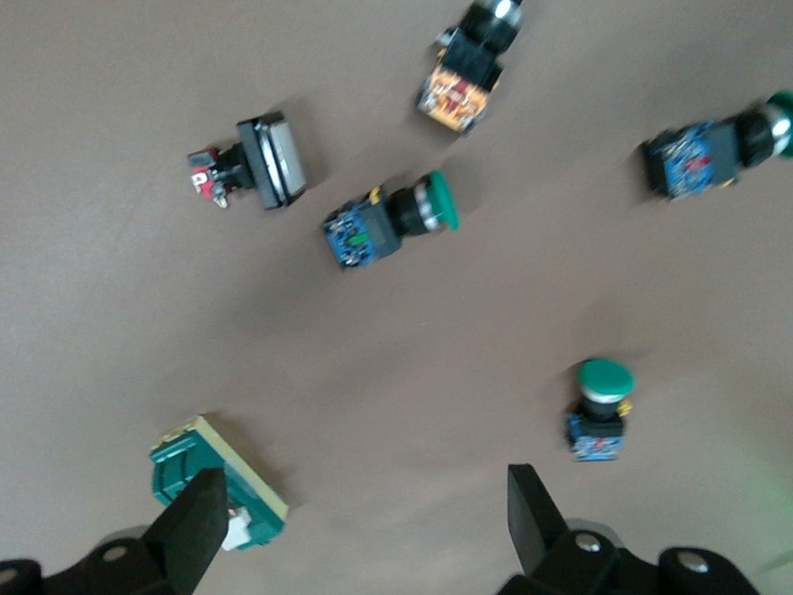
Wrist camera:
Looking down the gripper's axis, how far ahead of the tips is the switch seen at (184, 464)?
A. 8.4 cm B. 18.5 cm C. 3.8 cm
B
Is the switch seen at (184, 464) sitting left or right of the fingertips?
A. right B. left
B
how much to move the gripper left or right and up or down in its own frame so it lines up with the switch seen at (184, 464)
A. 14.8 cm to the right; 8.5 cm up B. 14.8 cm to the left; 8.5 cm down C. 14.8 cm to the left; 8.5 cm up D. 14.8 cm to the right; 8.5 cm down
B
